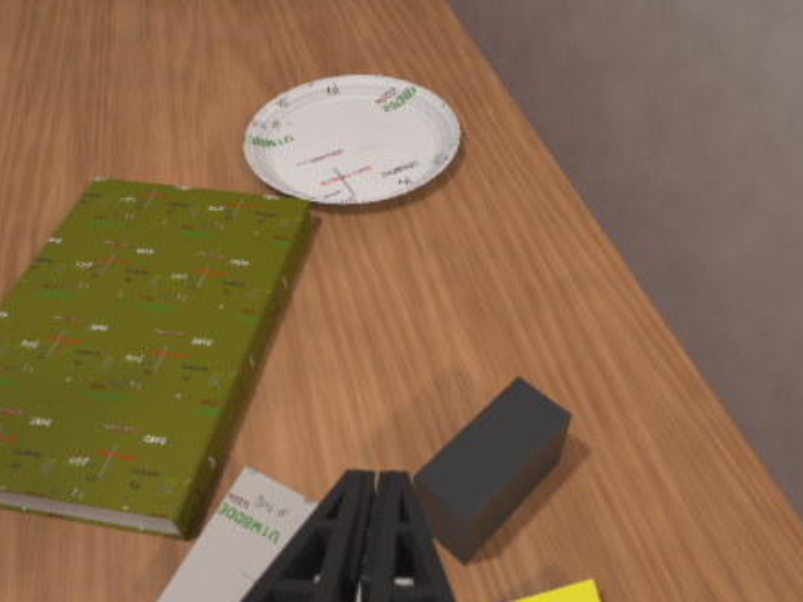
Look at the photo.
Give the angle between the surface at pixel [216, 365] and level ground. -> roughly 0°
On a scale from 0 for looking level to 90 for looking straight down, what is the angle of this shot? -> roughly 49°
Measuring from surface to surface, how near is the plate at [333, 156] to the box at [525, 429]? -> roughly 17.9 cm
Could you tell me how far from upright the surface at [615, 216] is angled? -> roughly 0°
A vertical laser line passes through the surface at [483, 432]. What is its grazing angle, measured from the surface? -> roughly 90°
